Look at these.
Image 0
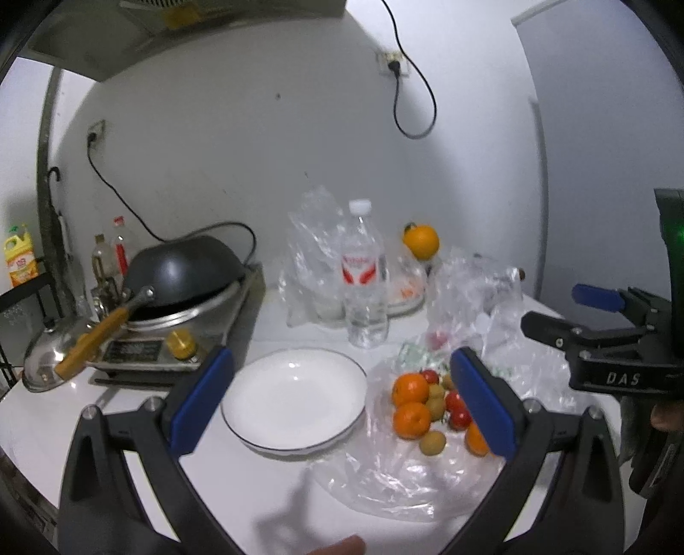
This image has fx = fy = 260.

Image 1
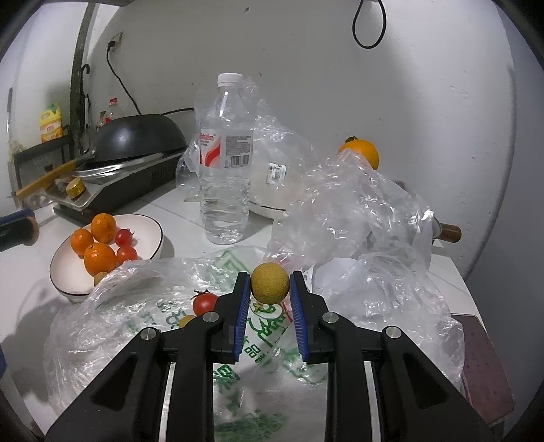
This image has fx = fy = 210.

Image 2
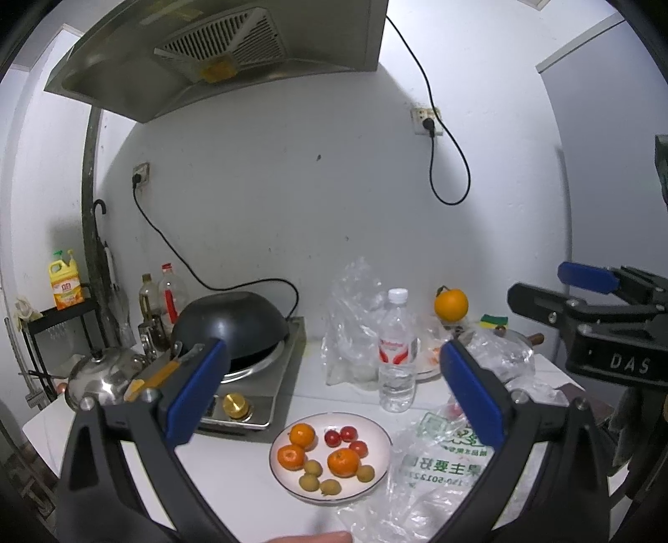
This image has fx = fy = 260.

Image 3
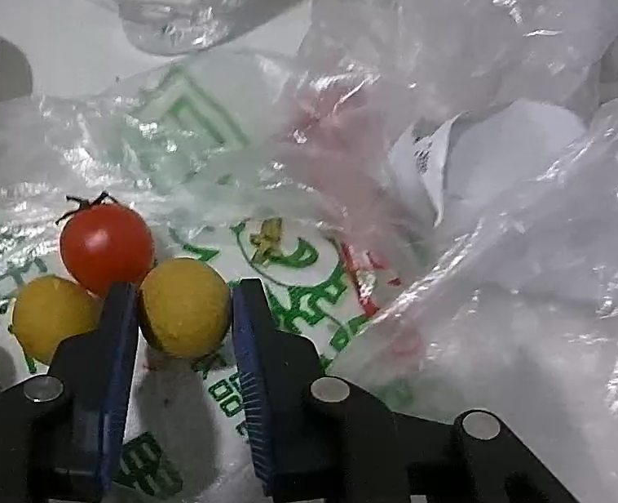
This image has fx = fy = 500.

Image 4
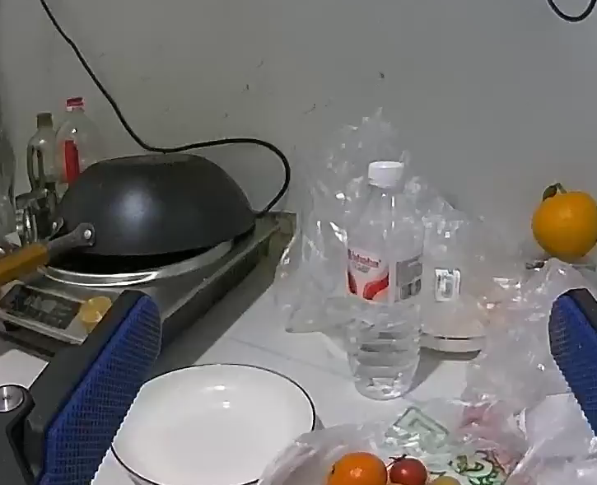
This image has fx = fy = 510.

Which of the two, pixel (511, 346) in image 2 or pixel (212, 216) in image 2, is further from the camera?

Pixel (212, 216) in image 2.

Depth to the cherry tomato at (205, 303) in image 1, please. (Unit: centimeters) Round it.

17 centimeters.

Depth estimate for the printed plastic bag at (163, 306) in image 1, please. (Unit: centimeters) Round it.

18 centimeters.

